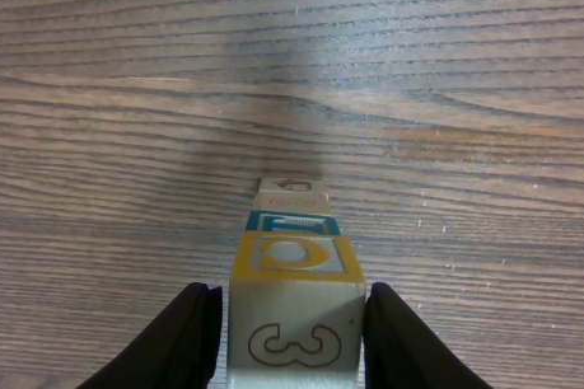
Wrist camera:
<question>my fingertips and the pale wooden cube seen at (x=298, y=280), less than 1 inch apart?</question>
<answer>yes</answer>
